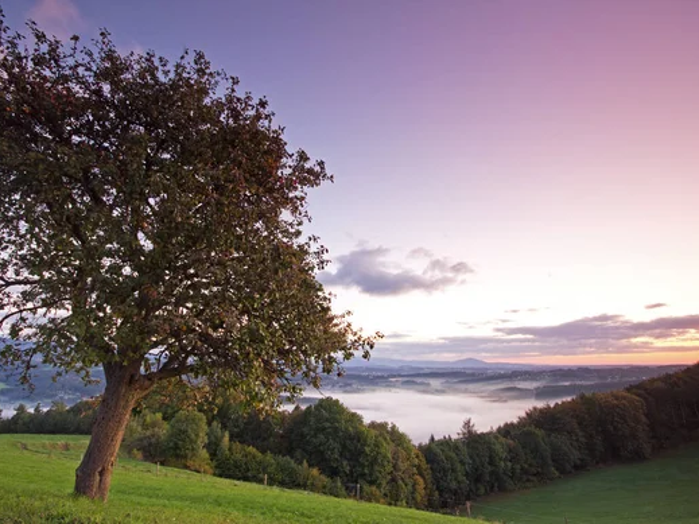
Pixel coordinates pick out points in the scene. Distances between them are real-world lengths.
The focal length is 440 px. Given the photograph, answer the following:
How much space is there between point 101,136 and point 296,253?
22.6 feet

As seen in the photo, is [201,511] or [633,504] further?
[633,504]

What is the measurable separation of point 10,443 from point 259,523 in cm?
4522

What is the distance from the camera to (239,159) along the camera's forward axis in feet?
43.3

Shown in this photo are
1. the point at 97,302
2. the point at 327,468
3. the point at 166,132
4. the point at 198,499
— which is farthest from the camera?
the point at 327,468

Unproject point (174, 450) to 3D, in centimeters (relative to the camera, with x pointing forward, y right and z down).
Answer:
(6226, -2500, 2691)

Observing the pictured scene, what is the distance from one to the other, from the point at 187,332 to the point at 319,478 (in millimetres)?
66384

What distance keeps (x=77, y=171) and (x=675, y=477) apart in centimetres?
9686

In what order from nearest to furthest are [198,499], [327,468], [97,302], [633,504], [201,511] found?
[97,302]
[201,511]
[198,499]
[633,504]
[327,468]

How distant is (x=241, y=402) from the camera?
597 inches

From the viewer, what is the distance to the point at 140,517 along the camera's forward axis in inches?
505

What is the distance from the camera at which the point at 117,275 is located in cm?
1109

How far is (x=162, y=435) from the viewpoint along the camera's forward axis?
6338cm

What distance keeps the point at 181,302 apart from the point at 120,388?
4.54 m

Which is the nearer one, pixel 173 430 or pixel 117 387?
pixel 117 387

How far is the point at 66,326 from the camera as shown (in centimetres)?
1075

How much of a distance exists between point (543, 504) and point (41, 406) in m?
87.8

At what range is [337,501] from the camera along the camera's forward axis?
3349 cm

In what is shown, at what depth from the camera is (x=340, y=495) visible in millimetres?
68357

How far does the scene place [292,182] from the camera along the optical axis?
14868 mm

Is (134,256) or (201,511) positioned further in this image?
(201,511)

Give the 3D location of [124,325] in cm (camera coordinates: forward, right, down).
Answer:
(1113, -575, 162)

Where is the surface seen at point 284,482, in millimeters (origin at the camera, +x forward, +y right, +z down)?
(68708, -10160, 34630)
